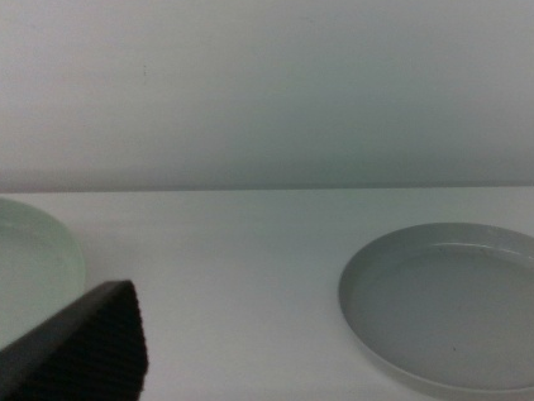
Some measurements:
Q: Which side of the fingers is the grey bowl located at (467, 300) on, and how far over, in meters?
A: Something like 0.088 meters right.
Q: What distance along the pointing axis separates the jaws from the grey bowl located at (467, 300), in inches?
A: About 11.2 inches, forward only.
